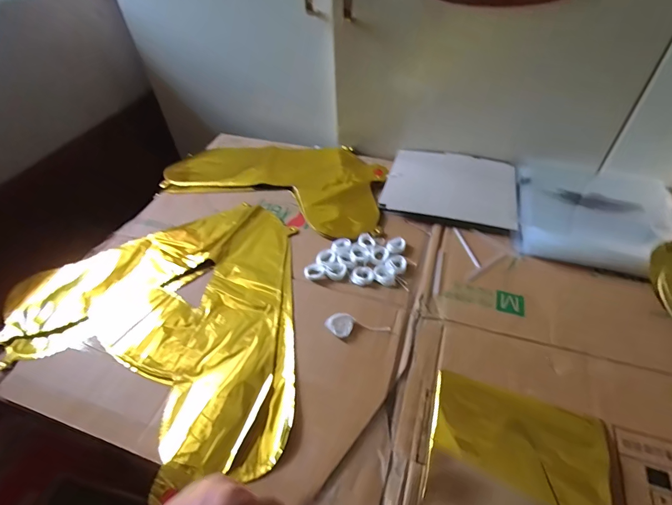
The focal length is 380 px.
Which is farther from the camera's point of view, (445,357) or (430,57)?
(430,57)

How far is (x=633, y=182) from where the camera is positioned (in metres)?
0.649

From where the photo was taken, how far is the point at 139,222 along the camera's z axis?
2.073 feet

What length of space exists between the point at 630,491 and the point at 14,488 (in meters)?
0.963

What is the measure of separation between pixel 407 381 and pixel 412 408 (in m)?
0.030

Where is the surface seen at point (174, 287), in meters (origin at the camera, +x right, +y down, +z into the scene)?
(-0.225, 0.049, 0.523)

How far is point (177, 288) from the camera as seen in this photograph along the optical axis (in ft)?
1.718

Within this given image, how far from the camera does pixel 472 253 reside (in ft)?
1.772

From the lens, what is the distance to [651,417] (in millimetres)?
382

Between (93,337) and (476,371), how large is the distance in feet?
1.588

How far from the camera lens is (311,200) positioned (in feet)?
2.048

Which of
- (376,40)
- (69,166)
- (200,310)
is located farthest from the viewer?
(69,166)

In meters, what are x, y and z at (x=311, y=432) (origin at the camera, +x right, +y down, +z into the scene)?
(-0.024, 0.182, 0.380)

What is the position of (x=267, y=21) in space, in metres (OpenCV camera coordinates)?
(-0.244, -0.825, 1.345)

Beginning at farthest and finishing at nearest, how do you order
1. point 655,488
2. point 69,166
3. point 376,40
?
point 69,166 > point 376,40 > point 655,488

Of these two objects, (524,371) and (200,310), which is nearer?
(524,371)

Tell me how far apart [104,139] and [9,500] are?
2.428ft

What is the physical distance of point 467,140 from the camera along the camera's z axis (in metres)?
0.756

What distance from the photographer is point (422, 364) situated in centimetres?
42.8

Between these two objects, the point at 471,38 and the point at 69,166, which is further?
the point at 69,166

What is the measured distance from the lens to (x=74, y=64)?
41.36 inches

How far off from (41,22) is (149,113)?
29.9cm

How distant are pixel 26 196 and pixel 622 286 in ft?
3.327
